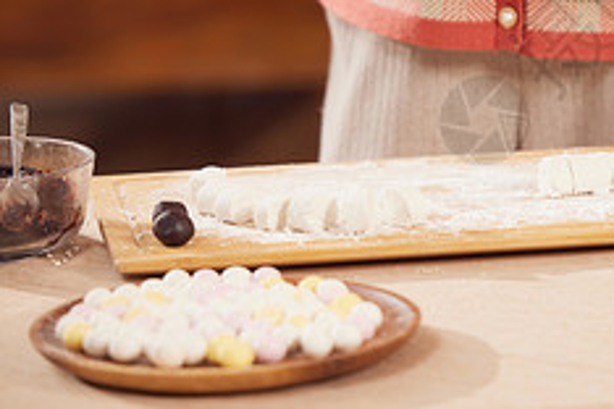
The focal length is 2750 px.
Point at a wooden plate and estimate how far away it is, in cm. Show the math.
Location: (232, 376)
Edges: (40, 352), (415, 329)
Apparent span = √((415 - 40)² + (352 - 329)²) = 376 px
True span ≈ 22.4 cm
Distance = focal length × true span / apparent span = 2750 × 22.4 / 376 = 163.8 cm
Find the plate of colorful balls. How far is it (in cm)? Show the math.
Location: (224, 331)
Edges: (32, 339), (418, 323)
Apparent span = √((418 - 32)² + (339 - 323)²) = 386 px
True span ≈ 23.4 cm
Distance = focal length × true span / apparent span = 2750 × 23.4 / 386 = 166.7 cm
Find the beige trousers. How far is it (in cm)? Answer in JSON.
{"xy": [541, 103], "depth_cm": 230.0}
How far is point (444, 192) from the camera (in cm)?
199.6
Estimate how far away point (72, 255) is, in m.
1.90
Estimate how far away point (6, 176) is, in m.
1.92
